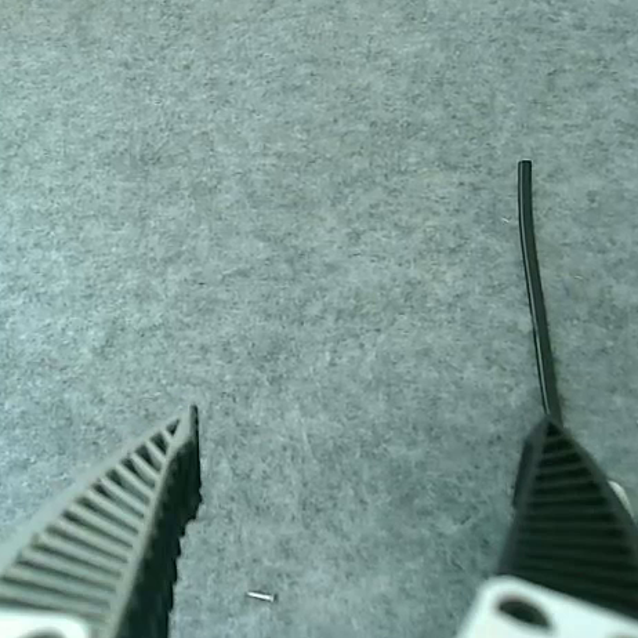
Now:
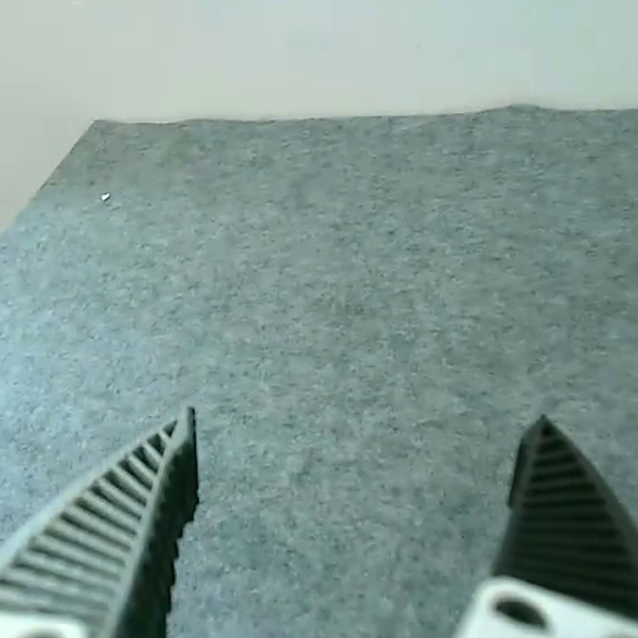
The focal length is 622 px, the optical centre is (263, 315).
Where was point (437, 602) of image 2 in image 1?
[251, 456]
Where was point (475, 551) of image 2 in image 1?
[287, 400]
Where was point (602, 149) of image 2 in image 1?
out of view
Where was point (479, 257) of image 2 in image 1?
[284, 90]
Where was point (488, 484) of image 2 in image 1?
[297, 331]
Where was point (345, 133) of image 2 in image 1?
out of view
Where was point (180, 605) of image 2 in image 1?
out of view
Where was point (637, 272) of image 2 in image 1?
[438, 94]
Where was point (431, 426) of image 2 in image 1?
[240, 280]
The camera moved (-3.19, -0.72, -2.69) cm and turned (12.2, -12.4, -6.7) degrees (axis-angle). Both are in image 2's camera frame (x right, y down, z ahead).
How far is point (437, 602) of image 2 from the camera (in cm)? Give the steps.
Match in image 1: (251, 456)
Lens distortion: small
Without the rotation = (251, 456) rotated by (-12.2, 12.4, 6.7) degrees = (365, 614)
Parallax in x = 365 - 437 = -72 px
Pixels from centre = 365 - 263 = 102 px
Depth = (focal length * move right - pixels from centre * move ahead) / parallax = (622 * (-3.19) - 102 * (-2.69)) / (-72) = (-1984.18 - (-274.38)) / (-72) = -1709.8 / (-72) = 23.7 cm
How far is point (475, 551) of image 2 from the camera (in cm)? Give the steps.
Match in image 1: (287, 400)
Lens distortion: small
Without the rotation = (287, 400) rotated by (-12.2, 12.4, 6.7) degrees = (411, 557)
Parallax in x = 411 - 475 = -64 px
Pixels from centre = 411 - 263 = 148 px
Depth = (focal length * move right - pixels from centre * move ahead) / parallax = (622 * (-3.19) - 148 * (-2.69)) / (-64) = (-1984.18 - (-398.12)) / (-64) = -1586.06 / (-64) = 24.8 cm
